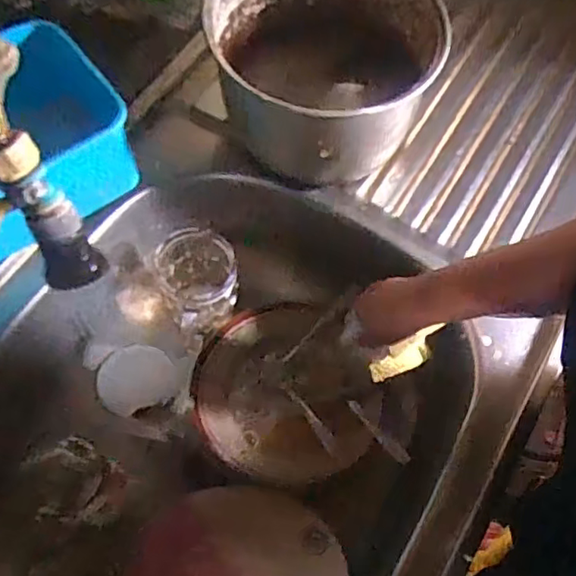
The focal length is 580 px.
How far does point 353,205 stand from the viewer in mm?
612

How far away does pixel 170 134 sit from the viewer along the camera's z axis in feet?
2.13

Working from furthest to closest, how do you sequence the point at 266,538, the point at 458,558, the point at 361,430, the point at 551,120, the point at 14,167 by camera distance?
the point at 551,120, the point at 361,430, the point at 266,538, the point at 458,558, the point at 14,167

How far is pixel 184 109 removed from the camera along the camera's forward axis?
64.8cm

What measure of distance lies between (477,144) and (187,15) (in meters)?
0.34

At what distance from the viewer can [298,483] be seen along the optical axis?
0.58 meters

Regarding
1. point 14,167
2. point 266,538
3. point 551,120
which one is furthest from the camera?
point 551,120

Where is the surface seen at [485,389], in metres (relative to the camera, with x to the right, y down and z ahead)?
(0.178, 0.093, 0.493)

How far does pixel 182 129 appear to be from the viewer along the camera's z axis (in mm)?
648

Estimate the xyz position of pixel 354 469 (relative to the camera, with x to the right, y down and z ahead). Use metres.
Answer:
(0.073, 0.195, 0.584)

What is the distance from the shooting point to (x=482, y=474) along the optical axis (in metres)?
0.47

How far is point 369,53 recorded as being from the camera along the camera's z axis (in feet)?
2.16

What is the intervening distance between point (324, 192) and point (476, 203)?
0.16 metres

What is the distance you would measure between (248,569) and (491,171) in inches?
18.89

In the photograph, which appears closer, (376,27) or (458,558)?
(458,558)

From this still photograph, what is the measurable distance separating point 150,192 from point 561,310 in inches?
15.79

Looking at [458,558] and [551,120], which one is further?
[551,120]

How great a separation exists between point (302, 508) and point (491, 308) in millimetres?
282

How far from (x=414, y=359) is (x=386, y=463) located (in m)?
0.12

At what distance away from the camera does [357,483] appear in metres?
0.58

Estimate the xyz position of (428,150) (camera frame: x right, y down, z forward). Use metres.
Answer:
(0.155, -0.137, 0.650)

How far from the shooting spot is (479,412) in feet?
1.60

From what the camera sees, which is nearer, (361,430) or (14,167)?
(14,167)
